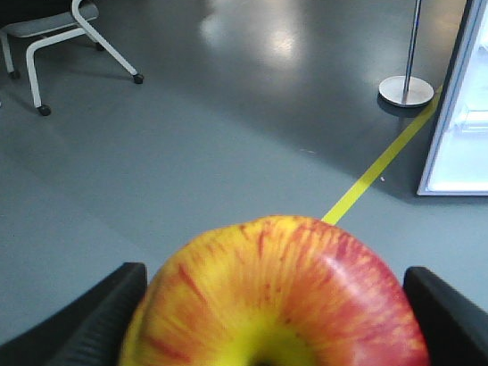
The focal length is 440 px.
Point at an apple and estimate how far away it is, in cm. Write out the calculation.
Pixel: (275, 316)
Endpoints: (134, 315), (413, 315)
Apparent size = 413 - 134 = 279 px
Physical size ~ 6.0 cm
Distance = focal length * physical size / apparent size = 440 * 6.0 / 279 = 9.5 cm
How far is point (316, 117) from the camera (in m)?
2.172
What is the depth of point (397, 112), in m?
2.180
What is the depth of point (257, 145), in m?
2.029
